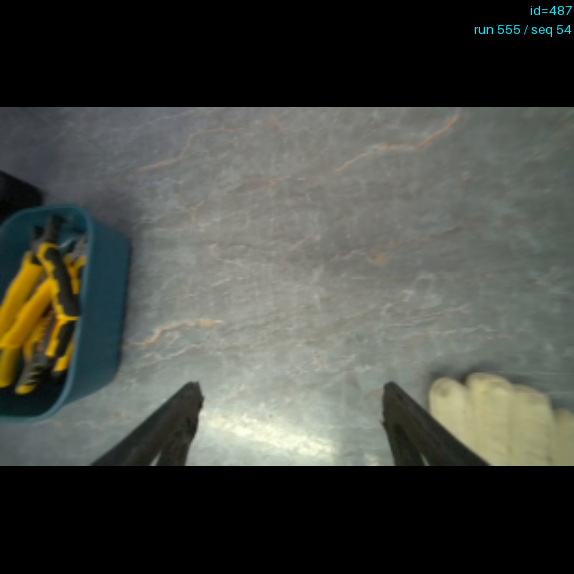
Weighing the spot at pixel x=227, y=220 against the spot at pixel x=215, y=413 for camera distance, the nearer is the spot at pixel x=215, y=413.
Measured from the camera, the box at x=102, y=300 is 256 mm away.
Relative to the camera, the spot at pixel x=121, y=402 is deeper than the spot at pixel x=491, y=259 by 46 mm.
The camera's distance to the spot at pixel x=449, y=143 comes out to 264 mm.
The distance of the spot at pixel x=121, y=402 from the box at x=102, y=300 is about 137 mm.
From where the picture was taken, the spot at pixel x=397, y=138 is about 276 mm away.
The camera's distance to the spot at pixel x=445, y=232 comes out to 247 mm.
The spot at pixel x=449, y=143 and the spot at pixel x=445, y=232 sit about 115 mm from each other.
